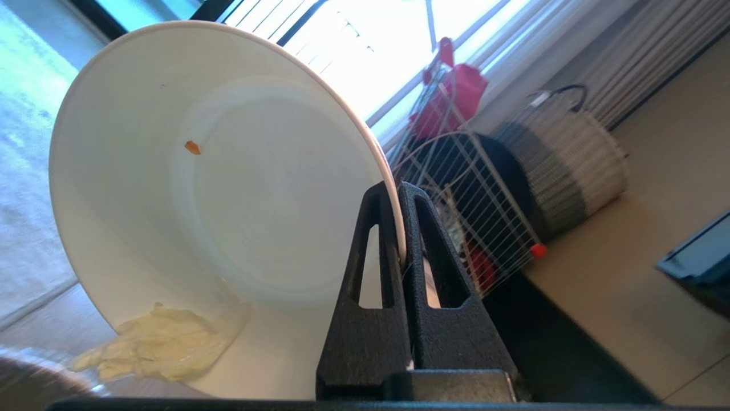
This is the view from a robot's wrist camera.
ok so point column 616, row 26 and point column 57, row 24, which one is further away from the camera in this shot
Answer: point column 616, row 26
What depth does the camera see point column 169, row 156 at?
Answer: about 0.171 m
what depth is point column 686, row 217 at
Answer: about 1.020 m
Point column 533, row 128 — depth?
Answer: about 1.213 m
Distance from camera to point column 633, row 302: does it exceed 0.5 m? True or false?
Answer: true
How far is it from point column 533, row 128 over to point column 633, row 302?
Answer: about 0.594 m
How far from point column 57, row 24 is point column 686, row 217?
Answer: about 1.966 m
